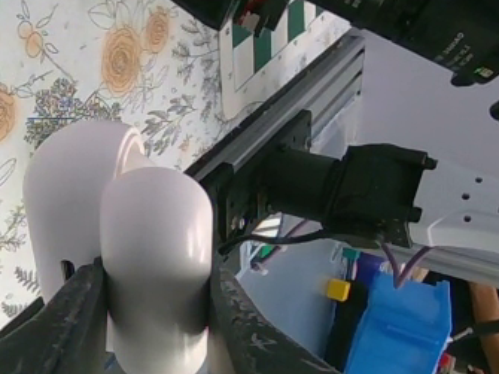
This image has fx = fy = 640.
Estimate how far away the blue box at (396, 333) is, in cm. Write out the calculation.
Physical size ~ 12.1 cm
Opposite edges: (360, 322), (443, 349)
Size in pixels = sqrt((443 - 360)**2 + (349 - 322)**2) = 87 px
Distance from the camera = focal length * physical size / size in pixels = 640 * 12.1 / 87 = 89.0 cm
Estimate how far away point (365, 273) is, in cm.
102.5
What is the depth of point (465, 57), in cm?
29.6
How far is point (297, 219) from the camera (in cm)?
74.9
